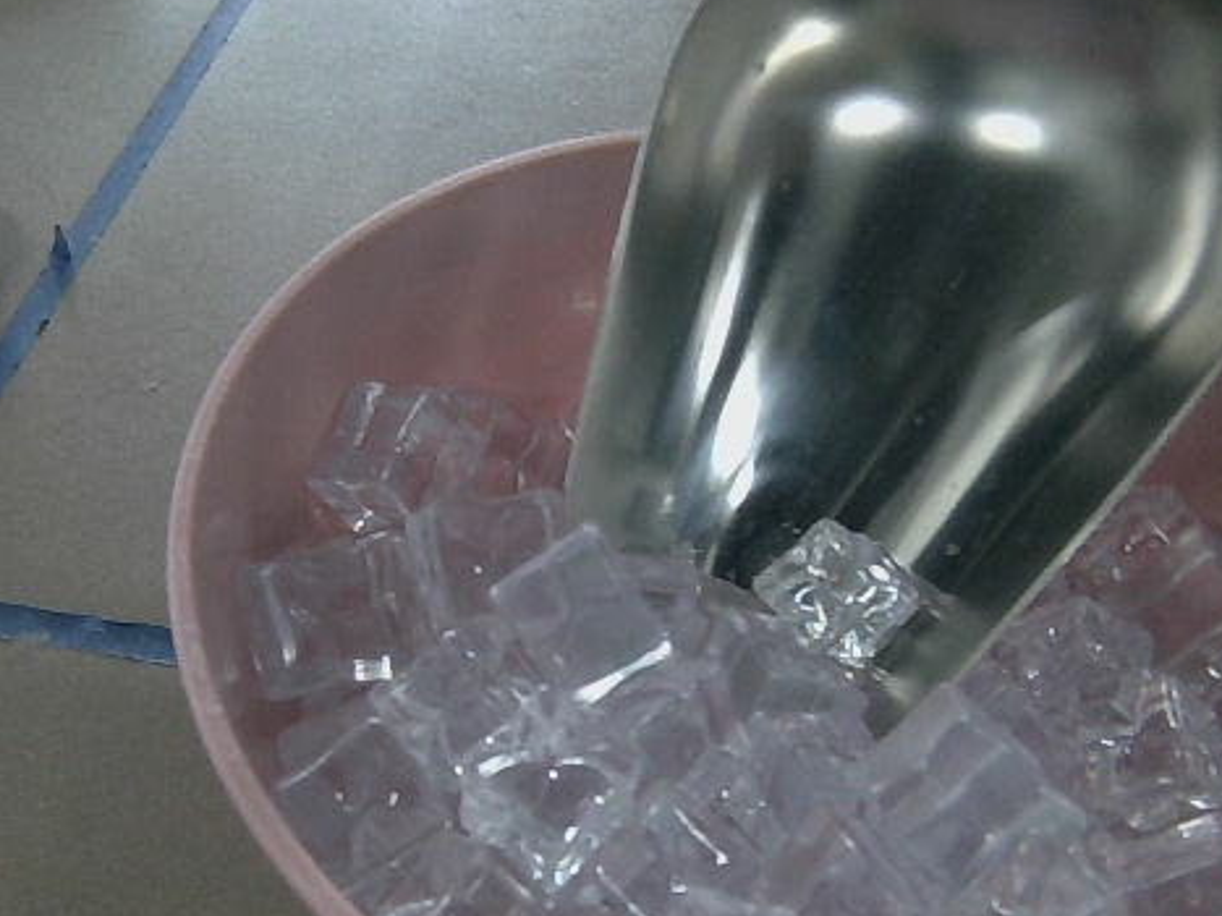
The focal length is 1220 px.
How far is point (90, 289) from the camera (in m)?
0.347
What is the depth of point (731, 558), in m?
0.219
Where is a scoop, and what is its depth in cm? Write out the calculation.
Location: (953, 234)
Edges: (635, 186), (1202, 387)
Size in the image = sqrt((1202 - 635)^2 + (387 - 186)^2) = 602 px
Physical size ≈ 9.6 cm
Distance from the camera = focal length * physical size / size in the image = 1220 * 9.6 / 602 = 19.5 cm
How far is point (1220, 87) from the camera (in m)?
0.172
